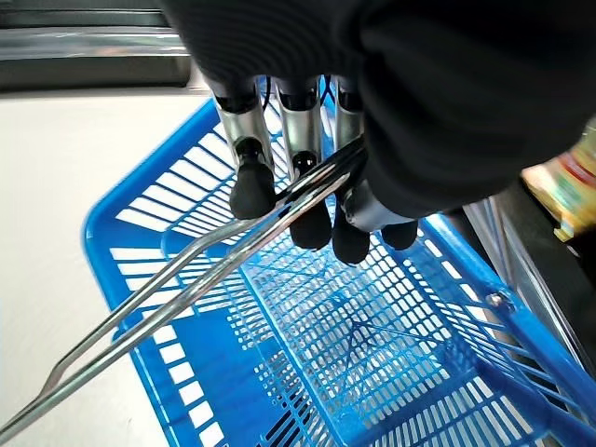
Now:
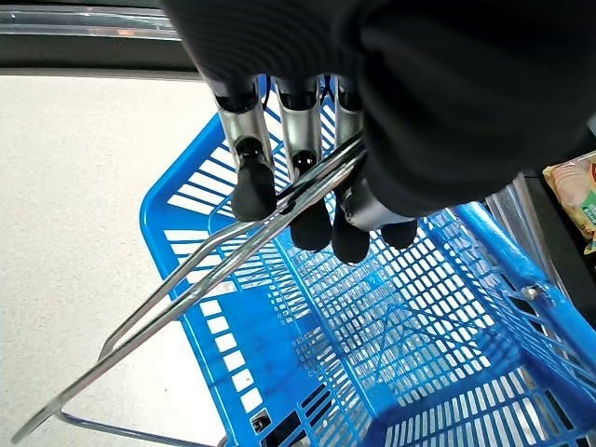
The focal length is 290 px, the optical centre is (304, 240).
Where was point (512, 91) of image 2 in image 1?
on the gripper
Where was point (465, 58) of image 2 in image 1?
on the gripper
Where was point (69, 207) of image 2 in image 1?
[49, 219]
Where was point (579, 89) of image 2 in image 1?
on the gripper
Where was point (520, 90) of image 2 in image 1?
on the gripper
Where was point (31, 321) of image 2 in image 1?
out of view
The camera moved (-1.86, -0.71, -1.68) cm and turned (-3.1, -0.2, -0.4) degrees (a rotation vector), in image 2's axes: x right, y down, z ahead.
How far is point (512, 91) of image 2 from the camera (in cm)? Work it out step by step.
Same point in image 1: it moves with the camera, so can't triangulate
Estimated depth: about 4.7 cm
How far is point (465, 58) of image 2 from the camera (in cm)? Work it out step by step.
Same point in image 1: it moves with the camera, so can't triangulate
Estimated depth: about 4.5 cm
